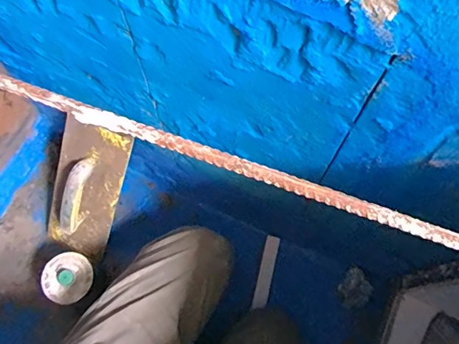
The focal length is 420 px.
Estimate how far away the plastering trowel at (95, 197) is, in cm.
84.5
